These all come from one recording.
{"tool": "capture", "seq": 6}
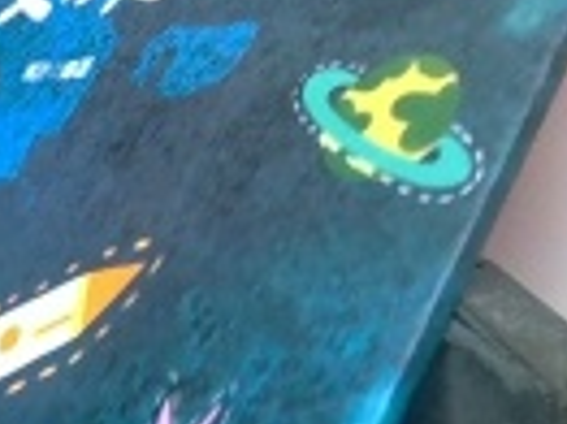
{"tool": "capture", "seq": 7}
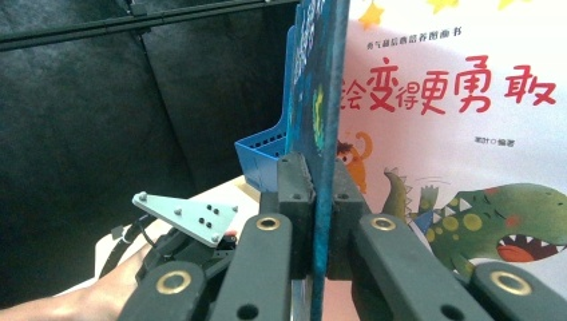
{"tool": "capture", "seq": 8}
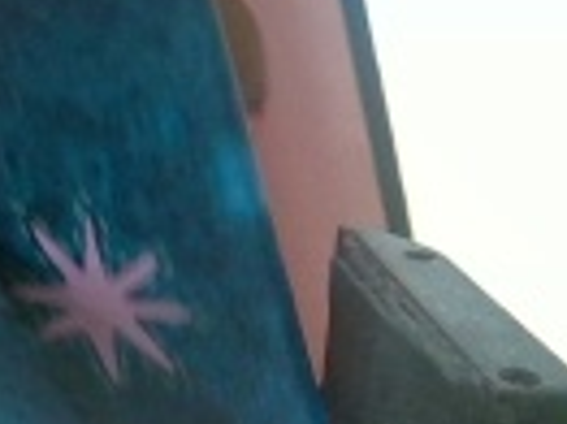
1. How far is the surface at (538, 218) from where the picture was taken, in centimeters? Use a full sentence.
The surface at (538, 218) lies at roughly 36.4 cm from the camera.
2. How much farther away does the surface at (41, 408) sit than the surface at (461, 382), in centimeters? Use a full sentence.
The surface at (41, 408) is more remote from the camera than the surface at (461, 382) by 4.0 cm.
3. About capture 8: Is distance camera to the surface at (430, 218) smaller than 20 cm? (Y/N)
N.
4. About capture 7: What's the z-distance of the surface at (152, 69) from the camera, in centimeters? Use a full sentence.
The distance between the camera and the surface at (152, 69) comes out to 109.9 cm.
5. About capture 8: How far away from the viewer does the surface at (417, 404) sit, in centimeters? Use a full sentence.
The camera is separated from the surface at (417, 404) by 8.5 cm.
